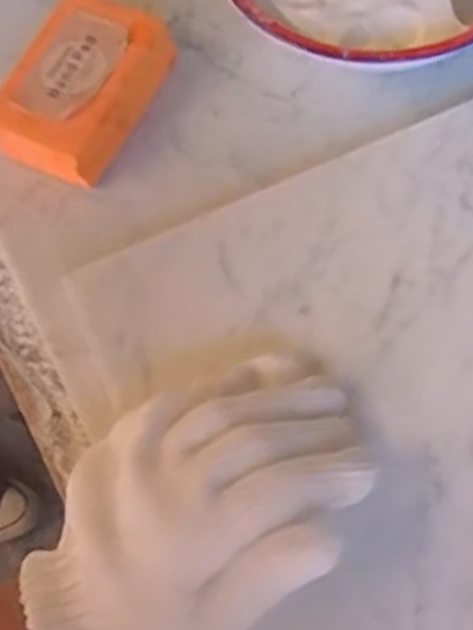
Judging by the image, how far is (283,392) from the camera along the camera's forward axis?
36.2cm

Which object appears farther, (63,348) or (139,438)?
(63,348)

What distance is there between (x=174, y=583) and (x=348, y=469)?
3.13 inches

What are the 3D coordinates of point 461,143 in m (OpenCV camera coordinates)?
(0.113, -0.086, 0.438)

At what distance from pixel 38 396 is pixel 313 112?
0.204 meters

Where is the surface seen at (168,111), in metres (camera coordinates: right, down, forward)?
(-0.036, -0.108, 0.484)

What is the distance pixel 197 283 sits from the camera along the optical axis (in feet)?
1.365

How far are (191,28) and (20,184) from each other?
0.133 m

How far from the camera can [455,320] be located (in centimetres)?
39.6

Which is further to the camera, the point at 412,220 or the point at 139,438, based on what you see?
the point at 412,220

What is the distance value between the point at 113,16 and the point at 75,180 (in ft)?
0.297

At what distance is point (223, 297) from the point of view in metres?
0.411

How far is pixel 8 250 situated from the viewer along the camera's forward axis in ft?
1.494

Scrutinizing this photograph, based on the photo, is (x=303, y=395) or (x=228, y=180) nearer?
(x=303, y=395)

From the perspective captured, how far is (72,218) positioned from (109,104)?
5.9 cm

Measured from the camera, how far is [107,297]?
421mm

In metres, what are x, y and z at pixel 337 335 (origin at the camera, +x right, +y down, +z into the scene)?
(0.046, 0.009, 0.397)

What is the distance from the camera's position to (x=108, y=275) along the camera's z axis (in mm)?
426

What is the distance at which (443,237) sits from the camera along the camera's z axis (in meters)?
0.415

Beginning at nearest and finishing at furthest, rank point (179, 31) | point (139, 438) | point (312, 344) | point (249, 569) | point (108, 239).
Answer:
point (249, 569), point (139, 438), point (312, 344), point (108, 239), point (179, 31)

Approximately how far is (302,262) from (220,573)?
16.0 cm

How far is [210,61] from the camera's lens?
0.497 meters

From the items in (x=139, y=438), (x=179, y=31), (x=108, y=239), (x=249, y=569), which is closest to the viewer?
(x=249, y=569)
